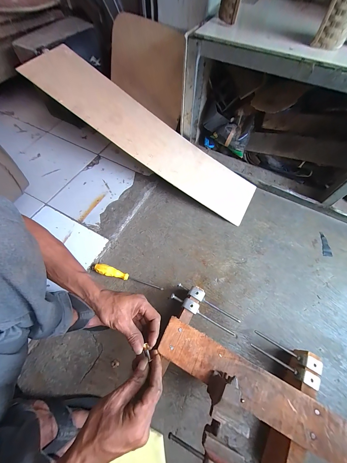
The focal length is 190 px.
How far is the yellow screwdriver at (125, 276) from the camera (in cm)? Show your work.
Edge pixels: (92, 268), (163, 288)
Actual span across the view ≈ 23.0 cm
Apparent span = √((163 - 92)² + (288 - 268)²) = 74 px
Distance = focal length × actual span / apparent span = 190 × 23.0 / 74 = 59.1 cm
